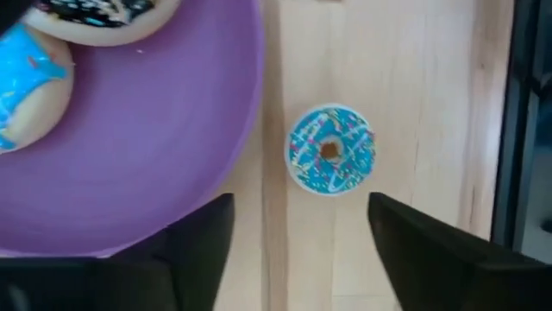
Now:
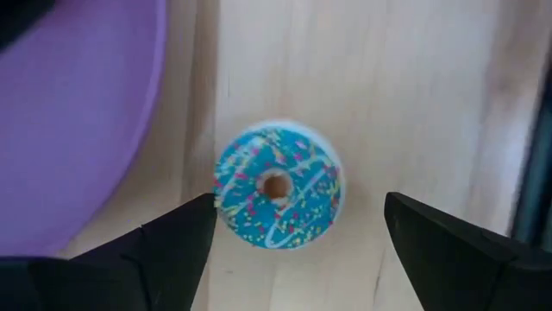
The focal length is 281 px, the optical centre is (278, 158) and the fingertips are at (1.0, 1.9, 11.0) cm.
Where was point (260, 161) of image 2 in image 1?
[325, 130]
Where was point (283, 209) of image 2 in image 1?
[338, 163]
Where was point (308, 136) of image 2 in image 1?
[354, 112]
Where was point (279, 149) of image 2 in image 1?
[337, 121]
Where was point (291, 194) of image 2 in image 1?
[343, 153]
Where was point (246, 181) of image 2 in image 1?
[314, 146]
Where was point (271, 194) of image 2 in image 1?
[326, 156]
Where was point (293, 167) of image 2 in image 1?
[347, 133]
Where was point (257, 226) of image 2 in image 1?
[323, 176]
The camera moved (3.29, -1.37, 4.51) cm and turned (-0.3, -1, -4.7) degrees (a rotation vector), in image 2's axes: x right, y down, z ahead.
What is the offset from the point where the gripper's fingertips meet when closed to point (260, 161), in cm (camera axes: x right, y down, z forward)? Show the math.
Match in image 1: (325, 130)
Lens distortion: small
Corrected for the turn = (325, 130) rotated by (0.3, 1, 4.7) degrees = (332, 133)
Disparity in x = 332 − 260 = 72 px
Pixels from centre = 332 − 278 = 54 px
Depth = (focal length × move right − pixels from centre × move ahead) ÷ disparity = (281 × 3.29 − 54 × 4.51) ÷ 72 = (924.49 − 243.54) ÷ 72 = 680.95 ÷ 72 = 9.5 cm
Right of the camera = (x − centre x) × depth ÷ focal length = (260 − 278) × 9.5 ÷ 281 = -0.6 cm
Down from the camera = (y − centre y) × depth ÷ focal length = (161 − 158) × 9.5 ÷ 281 = 0.1 cm
Offset = (right, down, depth) − fingertips = (-0.6, 0.1, 9.5) − (1.0, 1.9, 11.0) = (-1.6, -1.8, -1.5) cm
Between the fingers? no
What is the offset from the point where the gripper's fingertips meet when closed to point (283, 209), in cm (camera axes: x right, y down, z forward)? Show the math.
Match in image 1: (338, 163)
Lens distortion: small
Corrected for the turn = (338, 163) rotated by (0.3, 1, 4.7) degrees = (343, 167)
Disparity in x = 343 − 283 = 60 px
Pixels from centre = 343 − 278 = 65 px
Depth = (focal length × move right − pixels from centre × move ahead) ÷ disparity = (281 × 3.29 − 65 × 4.51) ÷ 60 = (924.49 − 293.15) ÷ 60 = 631.34 ÷ 60 = 10.5 cm
Right of the camera = (x − centre x) × depth ÷ focal length = (283 − 278) × 10.5 ÷ 281 = 0.2 cm
Down from the camera = (y − centre y) × depth ÷ focal length = (209 − 158) × 10.5 ÷ 281 = 1.9 cm
Offset = (right, down, depth) − fingertips = (0.2, 1.9, 10.5) − (1.0, 1.9, 11.0) = (-0.8, 0.0, -0.5) cm
Between the fingers? yes
